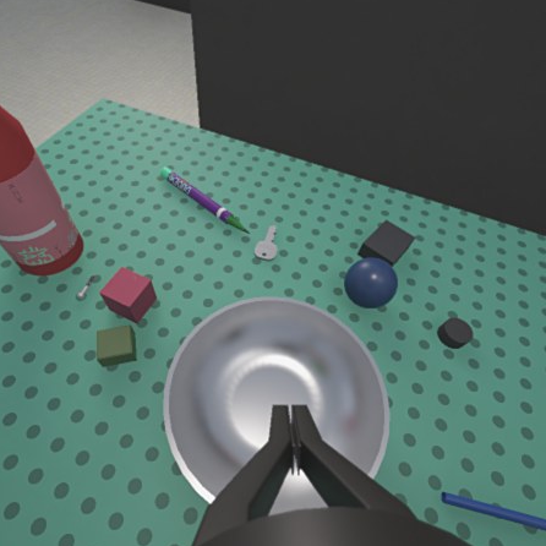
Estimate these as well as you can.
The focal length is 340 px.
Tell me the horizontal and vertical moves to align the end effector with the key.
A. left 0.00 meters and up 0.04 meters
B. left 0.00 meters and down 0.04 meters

A

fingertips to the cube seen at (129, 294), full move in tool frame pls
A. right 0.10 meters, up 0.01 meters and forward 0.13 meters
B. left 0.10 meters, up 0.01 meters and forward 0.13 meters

B

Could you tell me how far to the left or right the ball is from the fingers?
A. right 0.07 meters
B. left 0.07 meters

A

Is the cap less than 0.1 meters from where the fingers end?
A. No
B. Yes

A

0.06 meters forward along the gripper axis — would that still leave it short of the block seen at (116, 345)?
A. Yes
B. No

A

